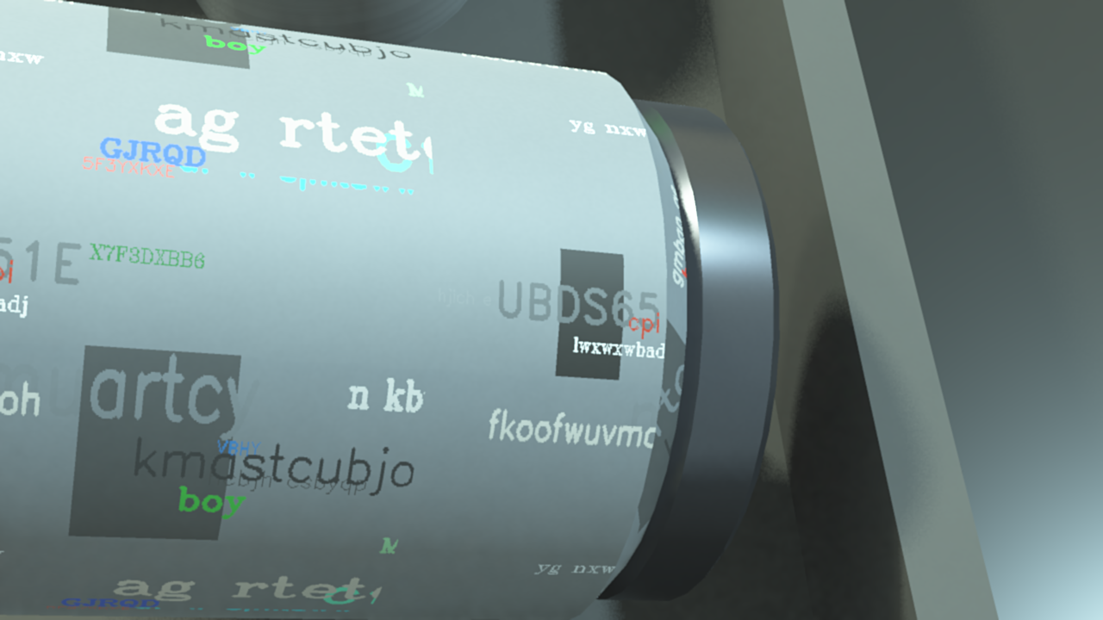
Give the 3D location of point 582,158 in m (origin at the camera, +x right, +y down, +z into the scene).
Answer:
(0.004, -0.021, 0.212)

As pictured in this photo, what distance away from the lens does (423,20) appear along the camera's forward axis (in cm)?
38.3

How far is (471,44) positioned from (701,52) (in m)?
0.058

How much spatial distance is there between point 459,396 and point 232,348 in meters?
0.030

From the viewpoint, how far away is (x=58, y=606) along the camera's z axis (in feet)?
0.681

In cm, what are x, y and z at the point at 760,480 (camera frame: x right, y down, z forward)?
(4.3, 3.5, 31.4)

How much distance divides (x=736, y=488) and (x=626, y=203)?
0.045 metres

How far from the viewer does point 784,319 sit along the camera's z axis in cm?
30.9

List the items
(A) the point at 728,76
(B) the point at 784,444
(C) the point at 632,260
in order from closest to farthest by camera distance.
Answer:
(C) the point at 632,260 < (B) the point at 784,444 < (A) the point at 728,76

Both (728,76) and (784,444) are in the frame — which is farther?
(728,76)

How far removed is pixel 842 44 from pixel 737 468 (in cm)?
10.3

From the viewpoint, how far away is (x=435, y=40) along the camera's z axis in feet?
1.267

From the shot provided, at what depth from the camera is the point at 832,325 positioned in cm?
26.5

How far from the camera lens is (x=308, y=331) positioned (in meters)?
0.192

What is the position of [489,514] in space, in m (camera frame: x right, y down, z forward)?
(-0.009, 0.028, 0.206)

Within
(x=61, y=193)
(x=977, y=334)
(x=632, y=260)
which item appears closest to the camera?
(x=61, y=193)

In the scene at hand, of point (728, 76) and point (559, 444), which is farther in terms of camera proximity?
point (728, 76)

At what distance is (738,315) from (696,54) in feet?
0.593

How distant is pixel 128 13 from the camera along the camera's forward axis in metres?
0.214

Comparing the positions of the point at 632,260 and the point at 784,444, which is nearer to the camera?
the point at 632,260

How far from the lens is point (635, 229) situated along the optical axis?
0.686 ft

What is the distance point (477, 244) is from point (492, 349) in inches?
0.55

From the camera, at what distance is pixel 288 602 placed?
21.4cm
